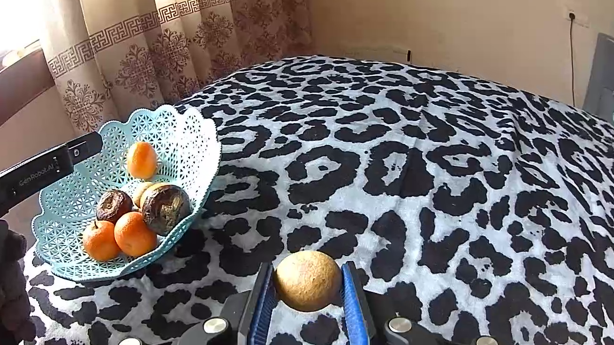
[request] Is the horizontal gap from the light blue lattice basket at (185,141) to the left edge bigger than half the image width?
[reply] No
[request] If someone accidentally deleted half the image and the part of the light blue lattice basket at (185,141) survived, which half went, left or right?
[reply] Right
